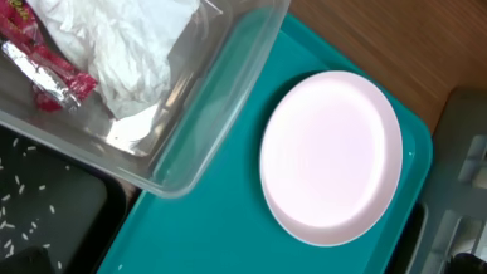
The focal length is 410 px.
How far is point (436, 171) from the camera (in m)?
0.500
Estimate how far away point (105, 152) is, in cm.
34.0
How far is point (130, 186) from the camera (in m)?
0.359
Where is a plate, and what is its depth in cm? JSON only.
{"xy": [331, 148], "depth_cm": 45.0}
